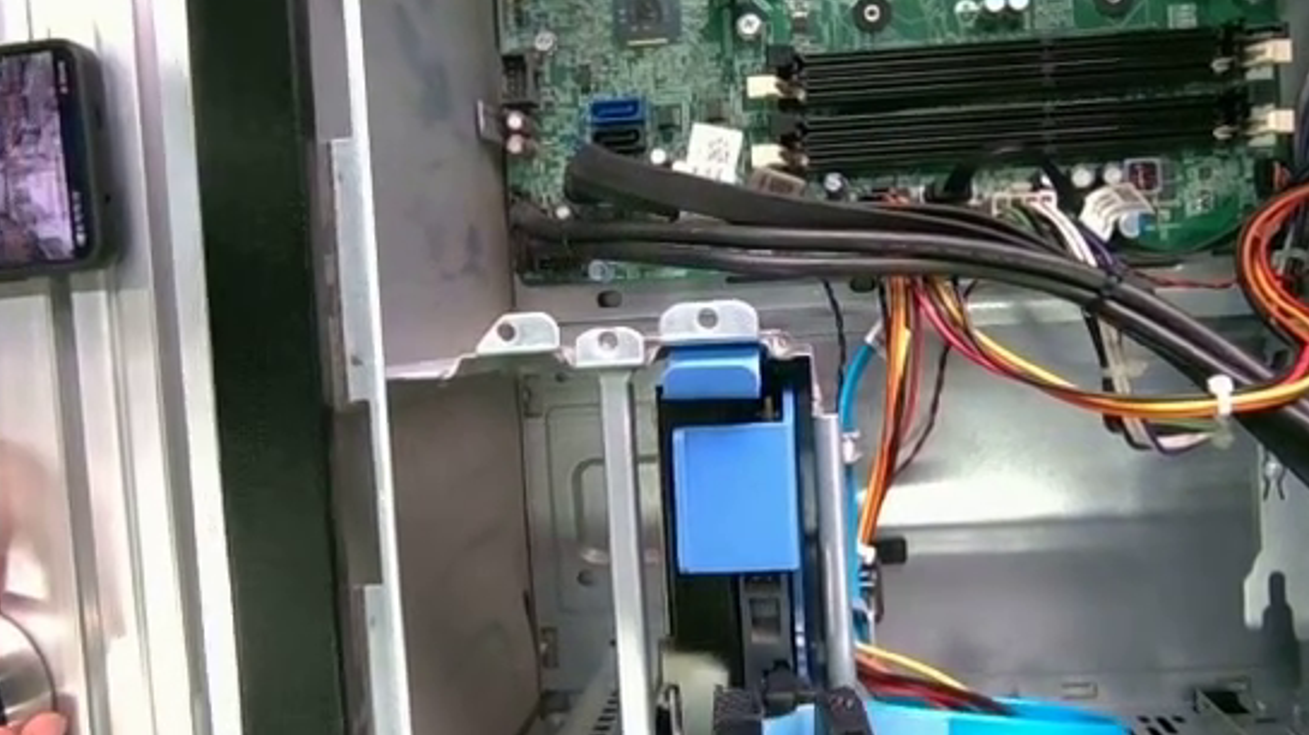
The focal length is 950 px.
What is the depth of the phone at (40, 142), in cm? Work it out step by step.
True size ≈ 7.9 cm
Opposite edges: (40, 42), (40, 272)
Size in pixels = 272 - 42 = 230 px
Depth = focal length · true size / size in pixels = 950 · 7.9 / 230 = 32.6 cm
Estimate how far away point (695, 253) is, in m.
0.240
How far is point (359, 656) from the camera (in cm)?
16.2
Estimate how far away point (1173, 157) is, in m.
0.296
